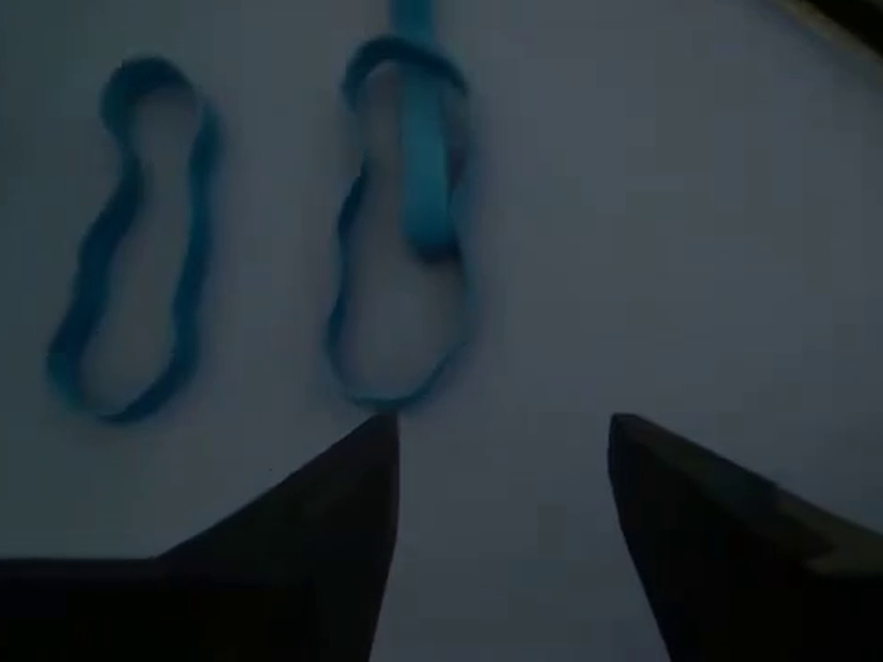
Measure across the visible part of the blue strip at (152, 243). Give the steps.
Physical size ≈ 4.8 cm
Edge pixels: (86, 230), (209, 256)
Apparent size = √((209 − 86)² + (256 − 230)²) = 126 px
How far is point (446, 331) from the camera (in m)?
0.222
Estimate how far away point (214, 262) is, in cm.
23.4
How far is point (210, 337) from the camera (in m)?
0.224
